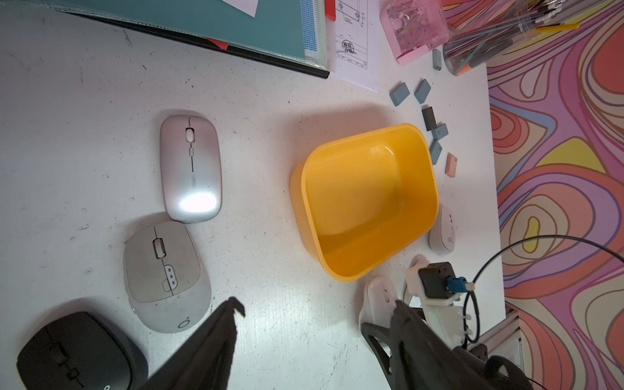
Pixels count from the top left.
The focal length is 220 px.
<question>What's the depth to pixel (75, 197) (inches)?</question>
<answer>8.0</answer>
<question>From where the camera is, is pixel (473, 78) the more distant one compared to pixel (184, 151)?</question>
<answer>yes</answer>
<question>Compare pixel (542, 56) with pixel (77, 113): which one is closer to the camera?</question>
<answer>pixel (77, 113)</answer>
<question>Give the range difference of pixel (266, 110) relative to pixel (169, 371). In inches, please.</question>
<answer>9.2</answer>
